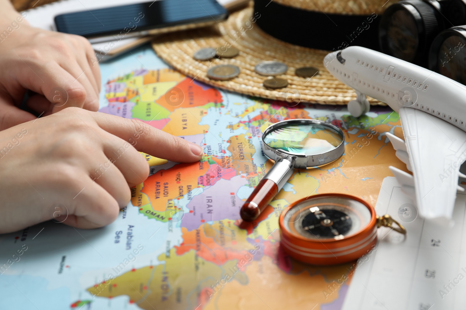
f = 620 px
Input: Report the depth value at the magnifying glass at 292,156.
Output: Approx. 14.3 inches
Input: Report the depth value at the hat brim at 251,57.
Output: Approx. 19.8 inches
Input: Report the depth value at the compass dial at 327,217.
Output: Approx. 12.4 inches
